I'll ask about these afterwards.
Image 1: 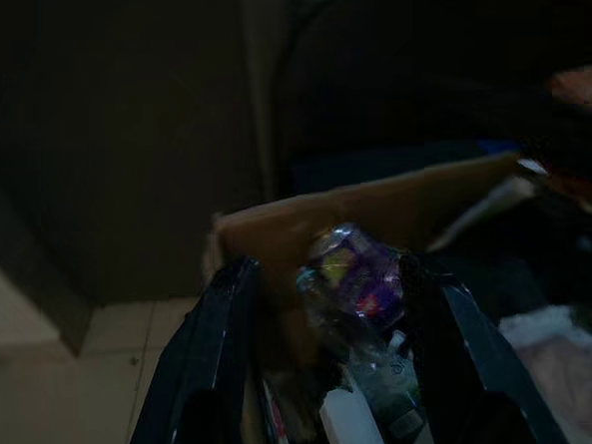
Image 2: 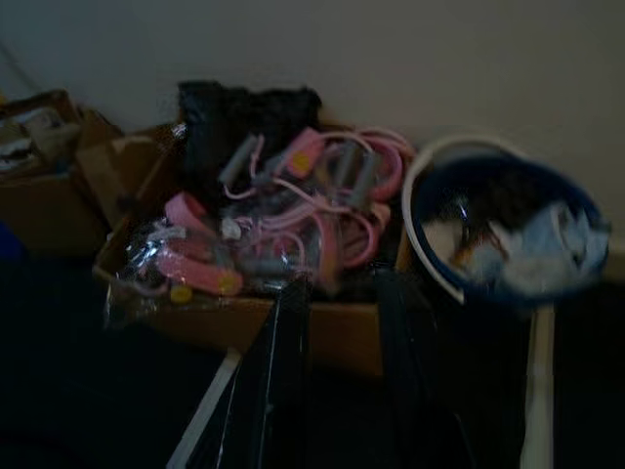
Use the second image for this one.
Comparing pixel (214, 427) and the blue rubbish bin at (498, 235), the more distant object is pixel (214, 427).
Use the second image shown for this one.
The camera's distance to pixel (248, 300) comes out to 60.9cm.
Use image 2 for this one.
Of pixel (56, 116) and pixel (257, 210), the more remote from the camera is pixel (56, 116).
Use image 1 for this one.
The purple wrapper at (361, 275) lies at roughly 35.0cm from the camera.
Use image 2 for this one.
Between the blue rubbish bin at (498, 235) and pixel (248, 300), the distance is 43.0cm.
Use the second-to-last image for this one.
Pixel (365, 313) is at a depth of 33.3cm.
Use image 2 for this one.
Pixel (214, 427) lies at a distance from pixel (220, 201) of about 46.1cm.
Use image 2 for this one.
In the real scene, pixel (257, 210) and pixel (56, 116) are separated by 65.8cm, point to point.
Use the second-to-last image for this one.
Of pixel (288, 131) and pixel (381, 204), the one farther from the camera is pixel (288, 131).
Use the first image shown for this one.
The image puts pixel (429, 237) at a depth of 41.6cm.
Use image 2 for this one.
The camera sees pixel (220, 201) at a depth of 74.0cm.
